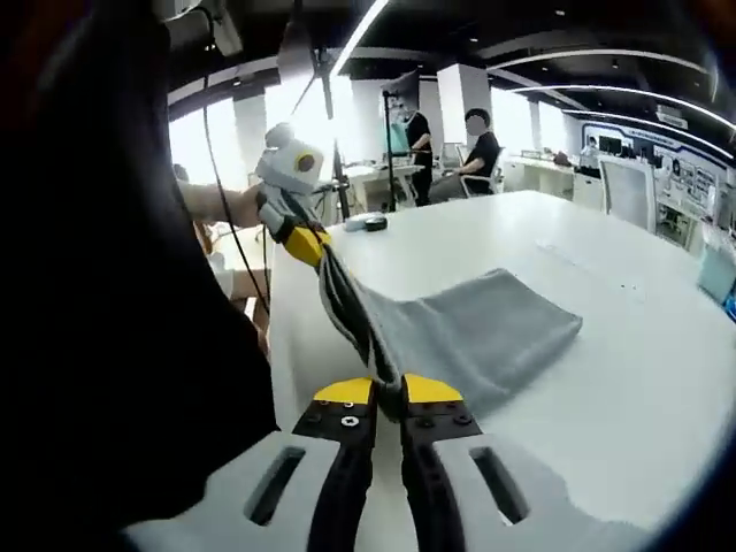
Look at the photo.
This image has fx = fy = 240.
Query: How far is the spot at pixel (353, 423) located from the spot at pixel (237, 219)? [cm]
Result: 34 cm.
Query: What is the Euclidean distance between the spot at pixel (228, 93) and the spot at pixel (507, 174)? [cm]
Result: 471 cm.
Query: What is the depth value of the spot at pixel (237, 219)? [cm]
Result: 31 cm.
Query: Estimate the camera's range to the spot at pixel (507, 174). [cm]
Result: 287 cm.
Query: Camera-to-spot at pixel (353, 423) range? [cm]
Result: 7 cm.
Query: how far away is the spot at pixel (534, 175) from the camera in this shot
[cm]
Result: 260 cm.
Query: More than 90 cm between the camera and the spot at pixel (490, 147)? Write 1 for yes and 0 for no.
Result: 1
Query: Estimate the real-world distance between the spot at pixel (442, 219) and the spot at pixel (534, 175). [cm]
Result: 285 cm.
